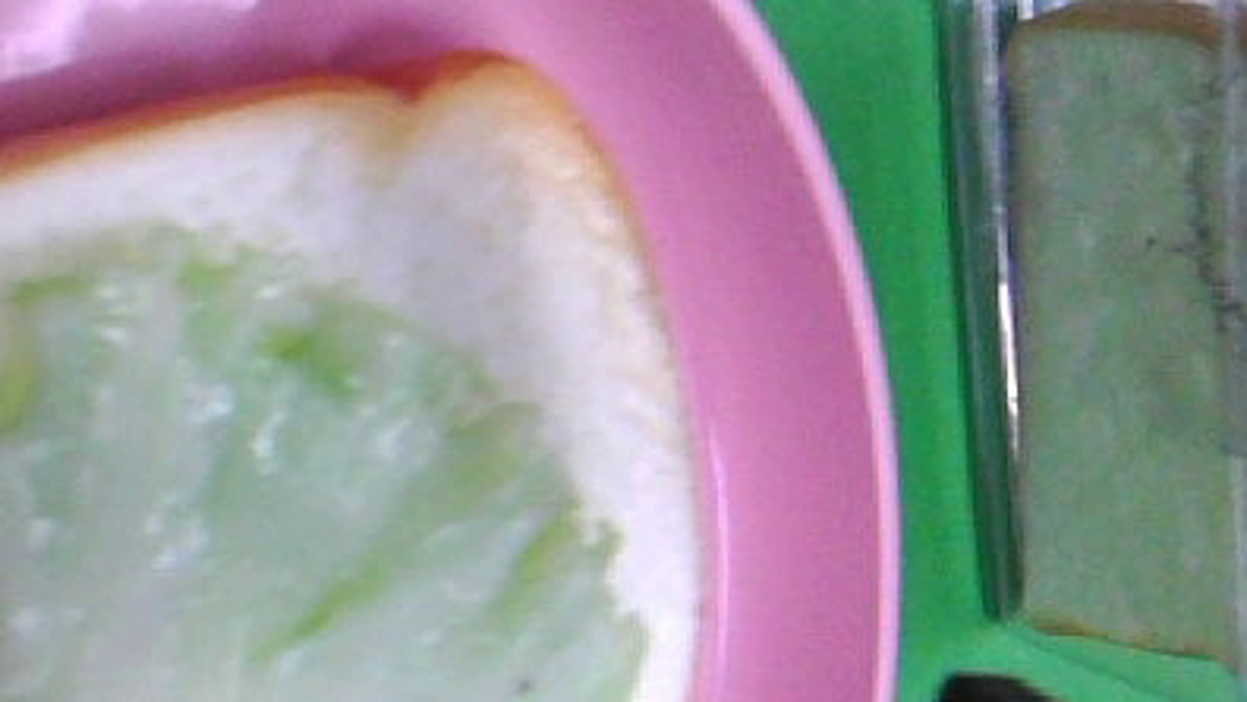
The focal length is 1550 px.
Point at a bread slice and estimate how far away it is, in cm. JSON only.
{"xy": [1163, 376], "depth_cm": 24.3}
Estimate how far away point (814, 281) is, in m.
0.19
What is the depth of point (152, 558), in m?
0.14
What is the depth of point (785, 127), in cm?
17.8
